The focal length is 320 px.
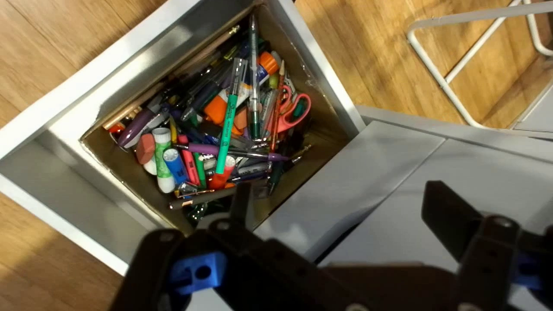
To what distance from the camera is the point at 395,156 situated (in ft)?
0.99

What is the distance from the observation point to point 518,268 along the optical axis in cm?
11.4

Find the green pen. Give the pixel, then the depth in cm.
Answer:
(227, 129), 35.7 cm

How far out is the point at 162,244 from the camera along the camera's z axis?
0.338ft

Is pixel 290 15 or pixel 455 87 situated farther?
pixel 455 87

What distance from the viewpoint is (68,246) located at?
74.8 cm

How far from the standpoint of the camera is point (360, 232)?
25.8 cm

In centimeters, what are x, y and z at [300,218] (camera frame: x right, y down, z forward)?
(2.2, 6.1, 31.8)

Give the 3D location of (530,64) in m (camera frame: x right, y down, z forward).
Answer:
(0.888, -0.329, 1.122)

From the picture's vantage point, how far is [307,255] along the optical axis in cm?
27.4

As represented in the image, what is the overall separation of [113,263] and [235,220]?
10.77 inches

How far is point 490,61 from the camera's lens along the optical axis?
1.05 m

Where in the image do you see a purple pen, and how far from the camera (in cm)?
(203,148), 36.0 cm

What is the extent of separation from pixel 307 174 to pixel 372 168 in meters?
0.10

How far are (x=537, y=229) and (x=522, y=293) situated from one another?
0.04 meters

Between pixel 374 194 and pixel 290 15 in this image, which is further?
pixel 290 15

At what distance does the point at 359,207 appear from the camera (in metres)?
0.28

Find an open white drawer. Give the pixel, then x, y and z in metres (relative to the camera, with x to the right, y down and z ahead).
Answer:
[319, 65], at (0.045, -0.102, 0.349)

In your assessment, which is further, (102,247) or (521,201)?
(102,247)

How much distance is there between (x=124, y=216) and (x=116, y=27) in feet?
1.48
